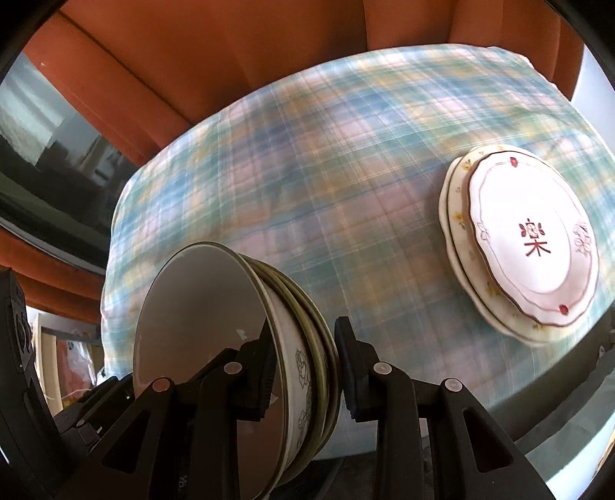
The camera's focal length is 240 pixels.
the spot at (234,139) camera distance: 348 mm.
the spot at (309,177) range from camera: 272 mm.
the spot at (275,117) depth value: 338 mm.
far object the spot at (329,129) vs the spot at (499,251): The spot at (329,129).
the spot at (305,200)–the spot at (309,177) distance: 33 mm.
